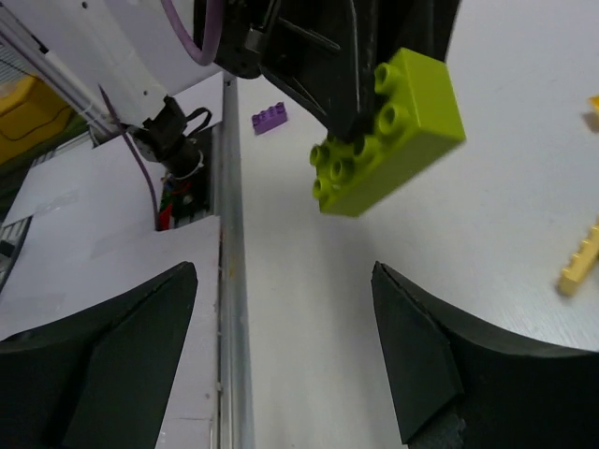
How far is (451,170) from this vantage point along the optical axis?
0.436m

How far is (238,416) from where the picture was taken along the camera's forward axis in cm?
38.1

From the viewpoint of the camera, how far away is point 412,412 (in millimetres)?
99

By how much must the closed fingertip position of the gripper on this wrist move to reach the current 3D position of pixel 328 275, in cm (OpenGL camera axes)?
(3.9, -3.7, -27.9)

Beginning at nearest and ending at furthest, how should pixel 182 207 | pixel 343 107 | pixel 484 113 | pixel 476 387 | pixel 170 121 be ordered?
pixel 476 387 → pixel 343 107 → pixel 484 113 → pixel 170 121 → pixel 182 207

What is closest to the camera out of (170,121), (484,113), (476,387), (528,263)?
(476,387)

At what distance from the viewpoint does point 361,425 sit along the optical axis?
32.9cm

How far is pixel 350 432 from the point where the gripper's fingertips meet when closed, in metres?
0.251

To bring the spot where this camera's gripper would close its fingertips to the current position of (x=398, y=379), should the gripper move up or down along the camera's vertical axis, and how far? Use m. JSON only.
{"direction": "down", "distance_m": 0.029}

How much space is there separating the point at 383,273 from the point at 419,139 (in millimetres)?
49

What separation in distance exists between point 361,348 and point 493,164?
25.7 centimetres

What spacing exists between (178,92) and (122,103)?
40.4 cm

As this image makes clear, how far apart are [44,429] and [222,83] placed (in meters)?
0.813

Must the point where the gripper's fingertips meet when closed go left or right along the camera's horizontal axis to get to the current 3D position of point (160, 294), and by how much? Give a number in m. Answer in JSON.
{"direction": "left", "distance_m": 0.036}

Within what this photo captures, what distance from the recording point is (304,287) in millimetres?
433

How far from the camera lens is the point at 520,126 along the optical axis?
0.429 m

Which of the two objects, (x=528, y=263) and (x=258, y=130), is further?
(x=258, y=130)

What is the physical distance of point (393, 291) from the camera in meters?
0.118

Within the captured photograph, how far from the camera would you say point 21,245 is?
0.779 m

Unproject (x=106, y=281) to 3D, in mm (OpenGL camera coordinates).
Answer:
(-315, -83, -592)

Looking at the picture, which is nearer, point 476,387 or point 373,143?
point 476,387

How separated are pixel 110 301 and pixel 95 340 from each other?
1.05 inches

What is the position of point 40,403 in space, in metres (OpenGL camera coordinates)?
(-0.043, -0.029, -0.061)

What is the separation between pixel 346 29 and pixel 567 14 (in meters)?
0.551

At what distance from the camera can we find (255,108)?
0.689m

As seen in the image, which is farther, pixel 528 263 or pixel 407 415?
pixel 528 263

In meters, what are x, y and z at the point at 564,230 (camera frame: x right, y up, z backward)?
(0.254, -0.001, -0.347)
